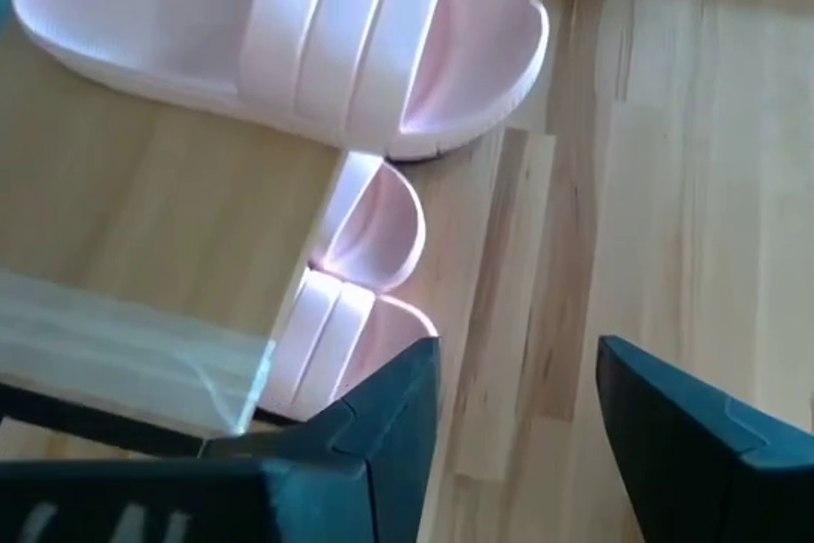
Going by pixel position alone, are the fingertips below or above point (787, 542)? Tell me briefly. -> In the frame, the fingertips are above point (787, 542).
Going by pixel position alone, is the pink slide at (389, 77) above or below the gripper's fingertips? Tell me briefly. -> In the picture, the pink slide at (389, 77) is above the gripper's fingertips.
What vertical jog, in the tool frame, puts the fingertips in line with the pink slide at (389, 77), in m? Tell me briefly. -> 0.060m up in the wrist view.
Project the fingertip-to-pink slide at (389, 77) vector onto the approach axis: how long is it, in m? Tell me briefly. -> 0.124m in the pointing direction.
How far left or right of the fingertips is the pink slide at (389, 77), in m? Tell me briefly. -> From here, 0.048m left.
